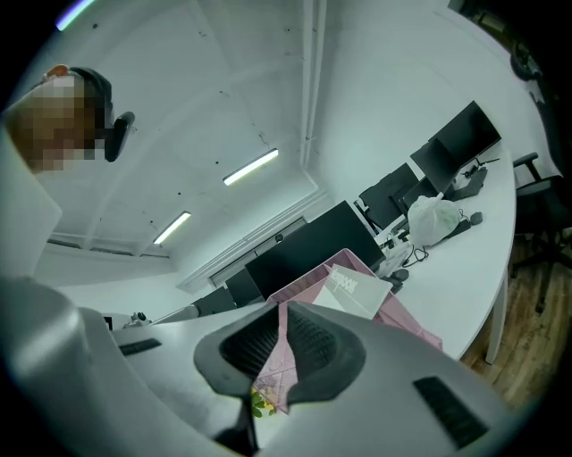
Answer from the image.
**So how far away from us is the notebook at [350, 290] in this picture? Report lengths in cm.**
17.5 cm, roughly.

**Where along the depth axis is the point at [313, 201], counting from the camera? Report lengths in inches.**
Looks like 139.9 in.

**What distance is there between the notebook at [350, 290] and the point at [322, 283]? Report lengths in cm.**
Straight line: 25.4 cm.

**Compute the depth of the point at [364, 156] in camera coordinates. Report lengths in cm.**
Approximately 191.6 cm.

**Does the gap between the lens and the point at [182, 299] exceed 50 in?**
Yes.

